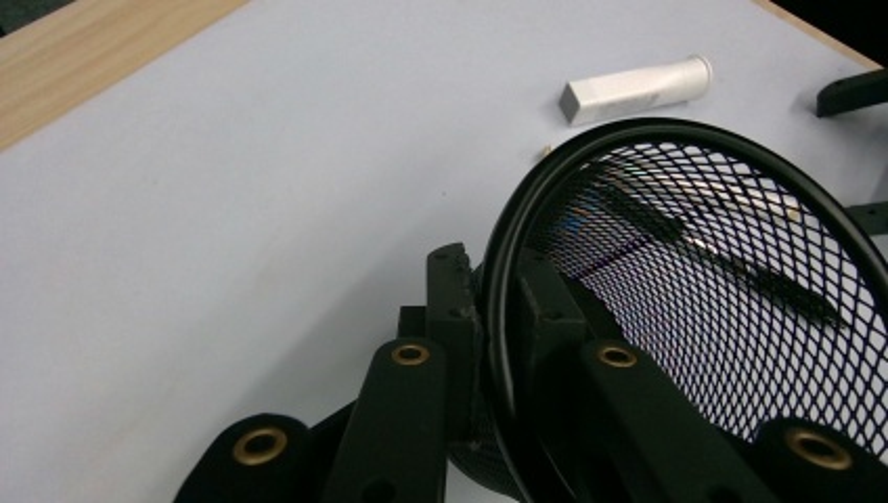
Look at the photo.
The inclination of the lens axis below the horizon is 66 degrees.
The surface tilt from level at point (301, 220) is 0 degrees.
